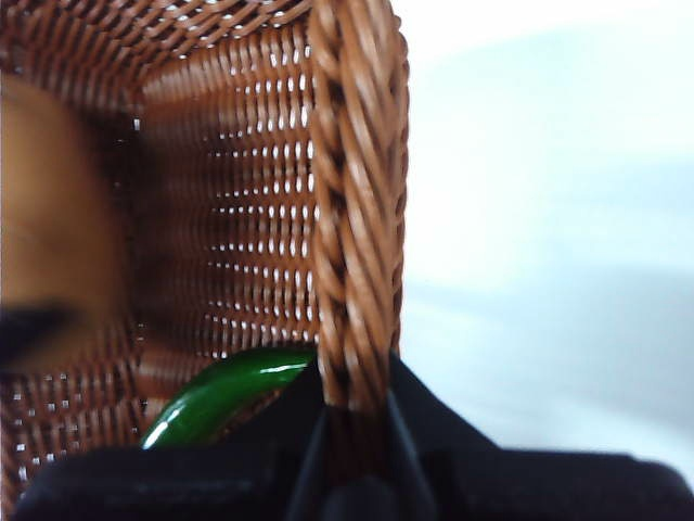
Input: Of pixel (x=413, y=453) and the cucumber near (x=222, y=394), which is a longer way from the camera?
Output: The cucumber near (x=222, y=394).
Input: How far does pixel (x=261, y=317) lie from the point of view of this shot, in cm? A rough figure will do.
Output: ~20 centimetres.
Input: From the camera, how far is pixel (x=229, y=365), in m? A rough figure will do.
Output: ~0.18 metres.
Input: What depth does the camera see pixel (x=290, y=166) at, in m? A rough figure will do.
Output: ~0.19 metres.
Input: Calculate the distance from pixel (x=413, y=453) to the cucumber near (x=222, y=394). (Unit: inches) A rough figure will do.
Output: ~4 inches.
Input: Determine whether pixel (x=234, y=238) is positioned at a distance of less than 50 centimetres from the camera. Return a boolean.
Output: True
